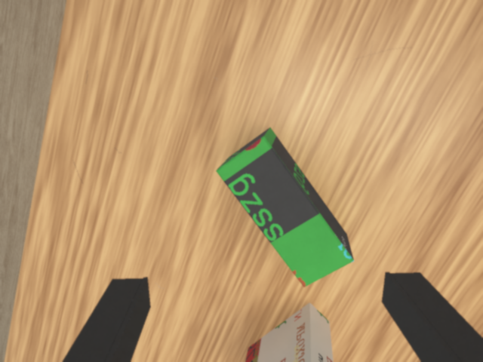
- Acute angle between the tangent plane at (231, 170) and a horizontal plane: 0 deg
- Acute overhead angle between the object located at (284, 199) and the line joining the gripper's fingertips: 54 deg
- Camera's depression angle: 71 deg
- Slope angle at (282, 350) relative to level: 90 deg
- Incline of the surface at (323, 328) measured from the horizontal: 90 deg
